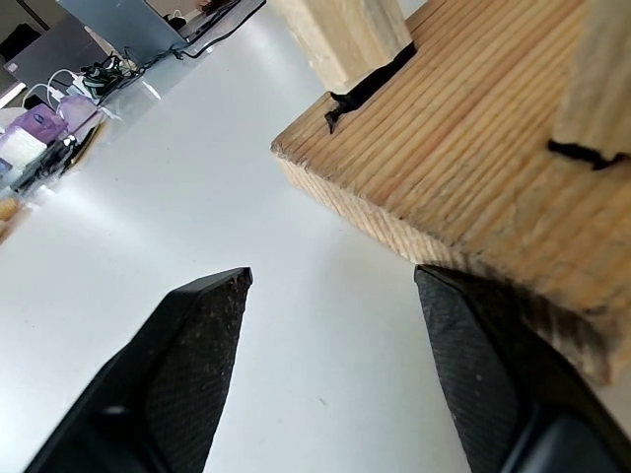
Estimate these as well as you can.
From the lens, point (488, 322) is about 2 inches away.
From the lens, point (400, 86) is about 5 inches away.
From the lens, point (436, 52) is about 6 inches away.
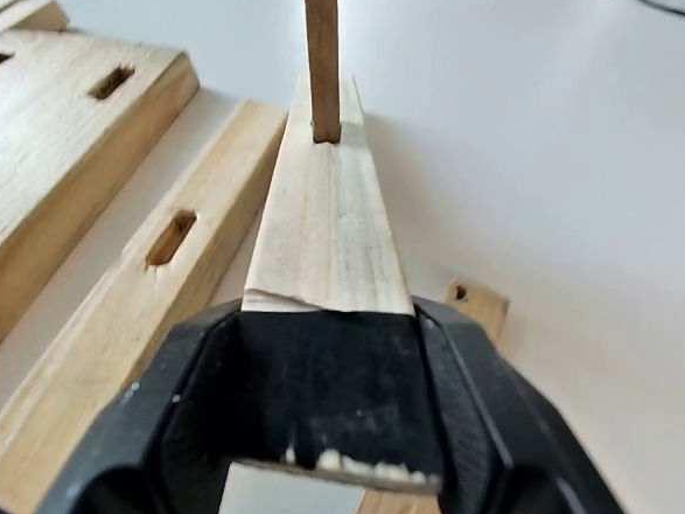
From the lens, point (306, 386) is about 3 inches away.
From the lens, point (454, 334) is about 3 inches away.
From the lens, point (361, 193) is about 5 inches away.
